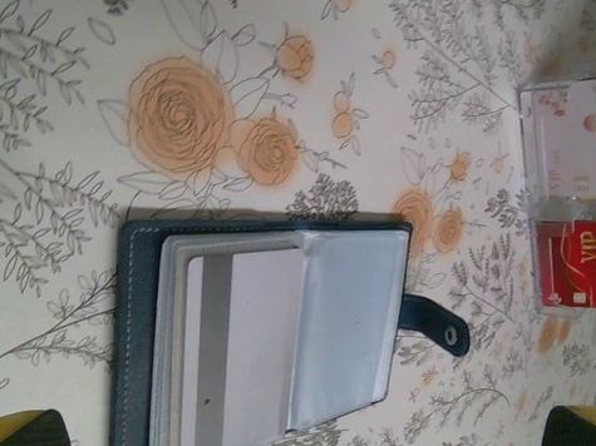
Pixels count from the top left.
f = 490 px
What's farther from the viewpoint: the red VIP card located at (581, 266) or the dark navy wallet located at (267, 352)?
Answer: The red VIP card.
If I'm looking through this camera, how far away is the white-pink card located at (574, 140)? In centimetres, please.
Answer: 32.9 centimeters.
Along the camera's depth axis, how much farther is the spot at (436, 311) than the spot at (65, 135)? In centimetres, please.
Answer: 12.1 centimeters.
